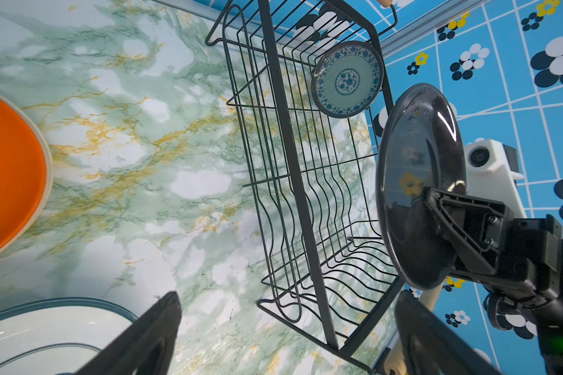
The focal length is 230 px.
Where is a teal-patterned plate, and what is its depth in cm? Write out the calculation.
Location: (350, 73)
Endpoints: (328, 50), (366, 107)
Size in the image = sqrt((366 - 328)^2 + (107 - 50)^2) = 69 px
True size: about 15.2 cm
Distance from the camera = focal length * true size / size in the image = 230 * 15.2 / 69 = 50.7 cm
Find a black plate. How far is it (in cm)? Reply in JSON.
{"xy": [421, 161], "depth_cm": 20.6}
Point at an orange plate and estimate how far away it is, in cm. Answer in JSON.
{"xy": [15, 163], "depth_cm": 19.6}
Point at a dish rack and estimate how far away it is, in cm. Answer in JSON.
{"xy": [334, 282], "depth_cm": 49.0}
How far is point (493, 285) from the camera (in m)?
0.193
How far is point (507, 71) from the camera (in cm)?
52.6
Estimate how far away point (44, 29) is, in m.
0.231
